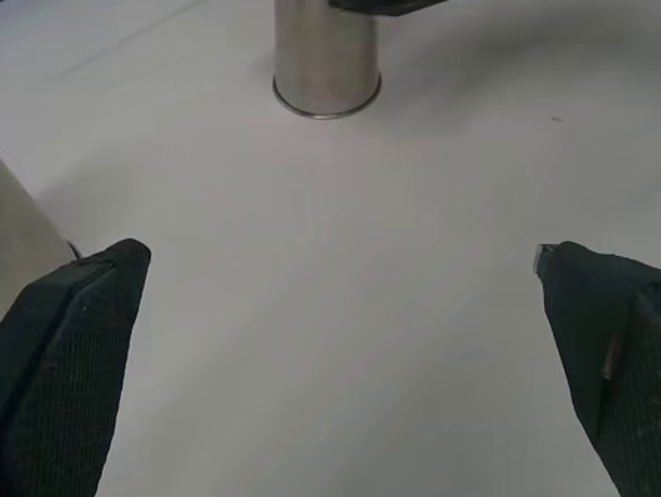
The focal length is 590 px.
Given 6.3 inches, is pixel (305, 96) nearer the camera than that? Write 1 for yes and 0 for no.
0
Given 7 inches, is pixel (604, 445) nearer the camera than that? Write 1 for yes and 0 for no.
1
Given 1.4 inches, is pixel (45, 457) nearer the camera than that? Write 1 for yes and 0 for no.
0
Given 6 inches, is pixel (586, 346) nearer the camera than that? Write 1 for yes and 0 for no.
1
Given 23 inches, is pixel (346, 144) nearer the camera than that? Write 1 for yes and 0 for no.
1
